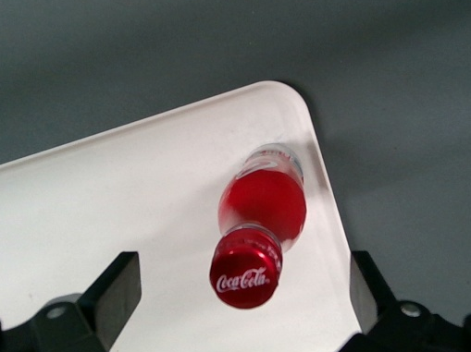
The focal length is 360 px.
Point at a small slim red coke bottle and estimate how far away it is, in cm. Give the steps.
Position in the image: (262, 207)
Edge pixels: (218, 208), (294, 241)
Size in the image = √((294 − 218)² + (241 − 208)²) = 83 px
Actual size ≈ 4.7 cm
Depth = focal length × actual size / size in the image = 360 × 4.7 / 83 = 20.4 cm
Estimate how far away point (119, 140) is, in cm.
31.4
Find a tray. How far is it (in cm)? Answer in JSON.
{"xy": [52, 214], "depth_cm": 32.4}
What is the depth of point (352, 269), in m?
0.13
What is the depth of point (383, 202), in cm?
31.1
